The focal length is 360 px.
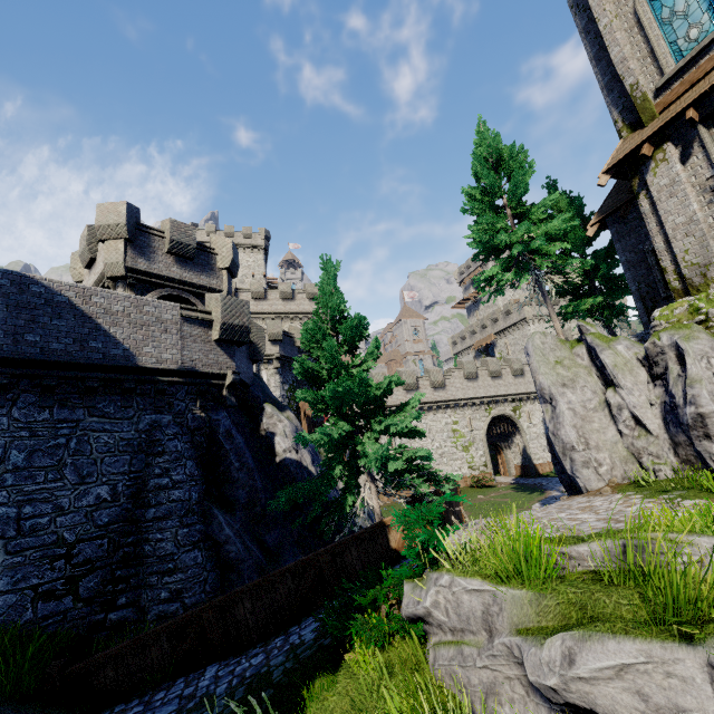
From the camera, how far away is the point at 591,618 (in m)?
3.47

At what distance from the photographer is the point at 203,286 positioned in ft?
62.5

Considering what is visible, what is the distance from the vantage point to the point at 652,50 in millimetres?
12445

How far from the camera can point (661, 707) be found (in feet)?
9.14

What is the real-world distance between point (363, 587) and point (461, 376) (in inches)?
1253

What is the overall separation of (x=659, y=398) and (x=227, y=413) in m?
14.4

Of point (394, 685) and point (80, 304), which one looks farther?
point (80, 304)

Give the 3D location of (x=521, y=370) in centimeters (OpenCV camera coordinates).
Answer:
(1770, 150, 3841)

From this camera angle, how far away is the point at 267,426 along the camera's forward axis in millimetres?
15188

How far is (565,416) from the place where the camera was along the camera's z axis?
1223 cm

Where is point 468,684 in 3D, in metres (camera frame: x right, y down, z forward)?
(1.34, 3.95, 4.31)

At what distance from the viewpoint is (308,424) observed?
31.5m

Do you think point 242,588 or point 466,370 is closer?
point 242,588

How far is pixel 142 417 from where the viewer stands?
12.0 m

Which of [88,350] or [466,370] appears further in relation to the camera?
[466,370]

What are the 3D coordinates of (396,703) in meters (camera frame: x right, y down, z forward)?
(0.49, 4.26, 4.39)

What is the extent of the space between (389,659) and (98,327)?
11.9 metres

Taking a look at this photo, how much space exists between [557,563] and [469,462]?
106 feet

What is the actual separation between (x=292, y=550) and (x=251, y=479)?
2.90m

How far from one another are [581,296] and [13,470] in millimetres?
25690

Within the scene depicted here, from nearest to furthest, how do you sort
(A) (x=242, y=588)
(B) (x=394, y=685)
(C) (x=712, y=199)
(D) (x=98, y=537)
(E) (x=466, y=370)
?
(B) (x=394, y=685) < (A) (x=242, y=588) < (D) (x=98, y=537) < (C) (x=712, y=199) < (E) (x=466, y=370)

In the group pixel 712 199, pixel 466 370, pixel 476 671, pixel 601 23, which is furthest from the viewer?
pixel 466 370

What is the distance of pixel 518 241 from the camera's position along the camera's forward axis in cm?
1728
